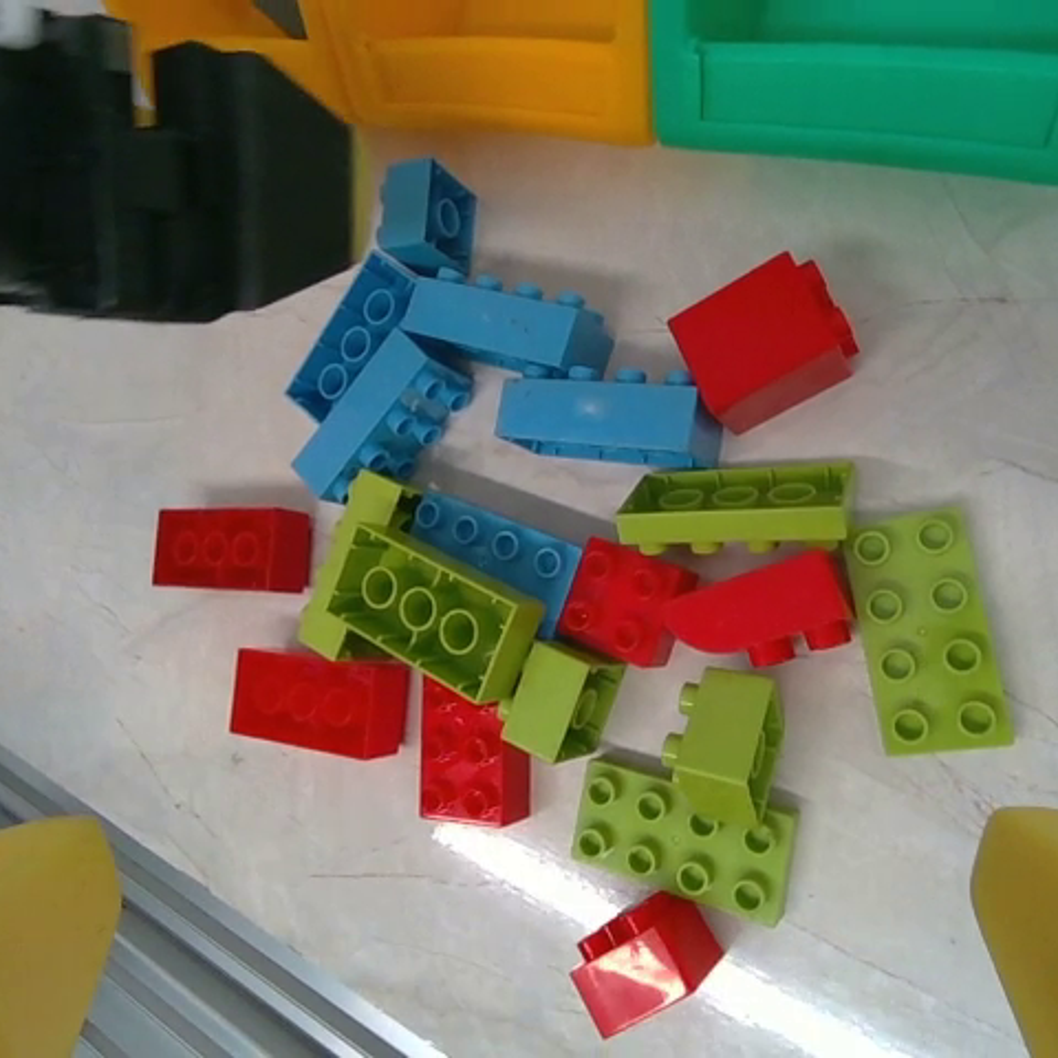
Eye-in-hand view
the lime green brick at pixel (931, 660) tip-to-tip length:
6.3 cm
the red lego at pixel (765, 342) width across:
4.2 cm
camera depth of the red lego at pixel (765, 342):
23.8 cm
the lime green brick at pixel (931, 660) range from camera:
22.9 cm
